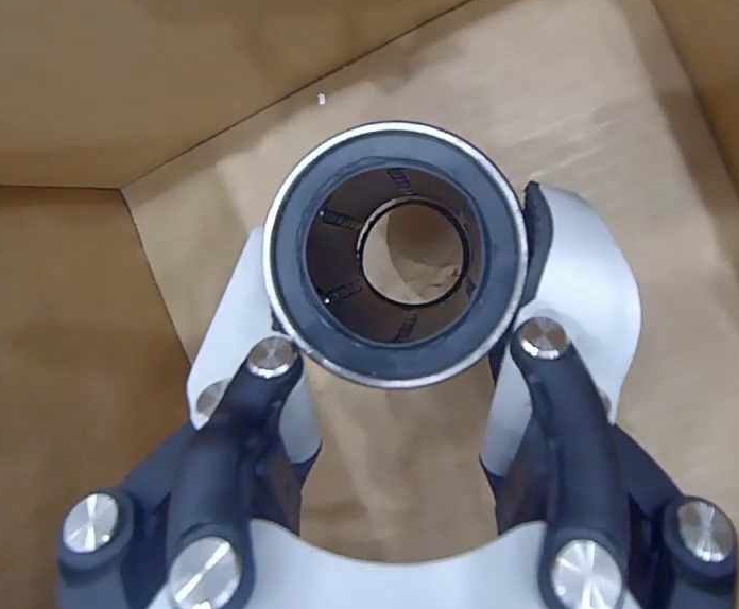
Input: Quick one: the spot at pixel (31, 222) or the linear bearing at (293, 263), which is farther out from the camera?
Output: spot at pixel (31, 222)
Input: Order the spot at pixel (116, 404) and the spot at pixel (682, 240) by distance to the camera: which is closest?
Output: spot at pixel (682, 240)
Input: what depth is the spot at pixel (148, 531) at
I need it in cm. Roughly is fine. Digits only.
Output: 8
Input: Nearer to camera: the spot at pixel (299, 94), or the spot at pixel (622, 54)?
Output: spot at pixel (622, 54)
Input: Can you tell how far the spot at pixel (717, 6) is from the camera, in cm? Roughly is fine. Digits only.
Output: 11
